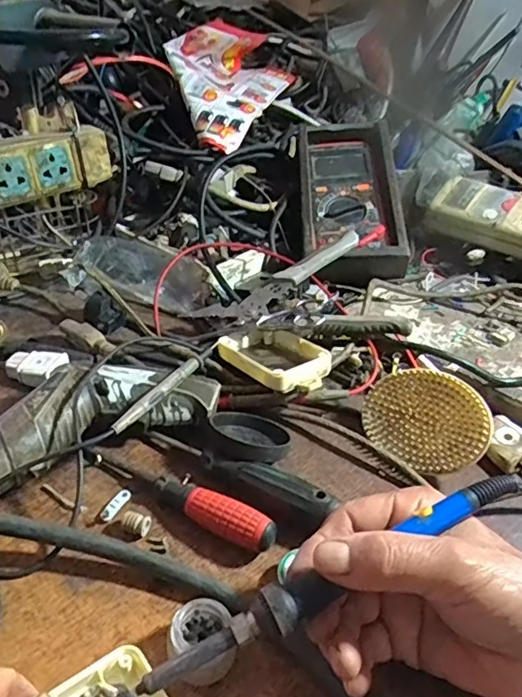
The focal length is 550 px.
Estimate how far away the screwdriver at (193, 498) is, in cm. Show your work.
Edges: (90, 449), (275, 541)
Actual size across the view ≈ 13.3 cm
Size in pixels = √((275 − 90)² + (541 − 449)²) = 207 px
Distance = focal length × actual size ÷ size in pixels = 550 × 13.3 ÷ 207 = 35.3 cm
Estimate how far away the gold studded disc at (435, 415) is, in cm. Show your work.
Edges: (361, 422), (493, 422)
Actual size across the view ≈ 10.0 cm
Size in pixels = 493 − 361 = 132 px
Distance = focal length × actual size ÷ size in pixels = 550 × 10.0 ÷ 132 = 41.7 cm
